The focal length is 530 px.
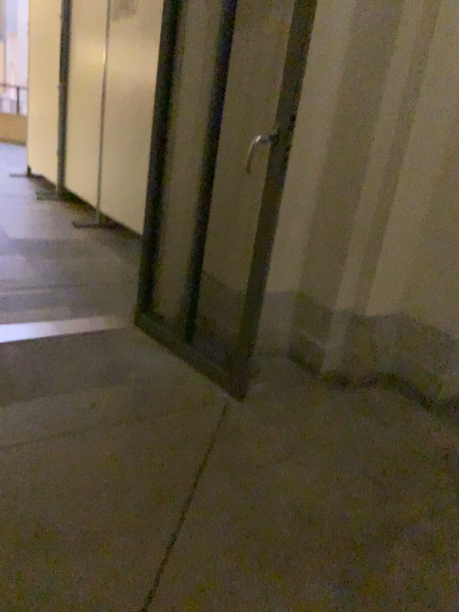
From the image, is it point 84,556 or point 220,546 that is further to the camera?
point 220,546

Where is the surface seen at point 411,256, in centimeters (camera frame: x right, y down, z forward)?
(80, -22, 233)

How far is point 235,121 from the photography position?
7.60 feet

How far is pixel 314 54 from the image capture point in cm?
215

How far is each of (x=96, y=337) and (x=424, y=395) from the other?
152 centimetres

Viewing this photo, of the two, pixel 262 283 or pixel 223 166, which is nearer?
pixel 262 283

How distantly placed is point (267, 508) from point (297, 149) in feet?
4.85

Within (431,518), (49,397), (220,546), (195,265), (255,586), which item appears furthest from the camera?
(195,265)

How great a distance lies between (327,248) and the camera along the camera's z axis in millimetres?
2373

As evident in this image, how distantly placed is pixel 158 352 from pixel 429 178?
55.1 inches

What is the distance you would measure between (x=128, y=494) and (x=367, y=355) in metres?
1.29

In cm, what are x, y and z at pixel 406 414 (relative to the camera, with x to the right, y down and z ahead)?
(74, 45, 223)

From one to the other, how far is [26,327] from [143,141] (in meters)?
1.84

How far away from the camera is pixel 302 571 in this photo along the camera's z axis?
1.39m

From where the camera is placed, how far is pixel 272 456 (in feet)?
6.05

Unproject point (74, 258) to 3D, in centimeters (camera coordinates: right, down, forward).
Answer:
(-105, -32, 358)

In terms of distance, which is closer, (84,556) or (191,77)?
(84,556)

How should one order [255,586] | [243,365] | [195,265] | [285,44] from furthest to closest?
[195,265] → [243,365] → [285,44] → [255,586]

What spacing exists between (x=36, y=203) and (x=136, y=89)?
1.73m

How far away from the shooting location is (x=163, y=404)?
205 cm

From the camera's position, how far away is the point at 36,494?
152 centimetres

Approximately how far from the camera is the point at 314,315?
2.46 meters

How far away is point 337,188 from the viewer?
2282mm
